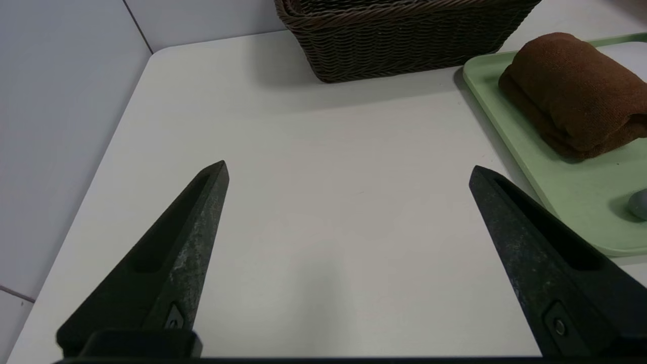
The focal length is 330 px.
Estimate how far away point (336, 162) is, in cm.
32.7
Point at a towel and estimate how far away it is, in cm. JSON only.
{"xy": [575, 93], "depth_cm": 28.0}
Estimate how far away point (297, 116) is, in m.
0.377
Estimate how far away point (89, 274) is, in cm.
27.7
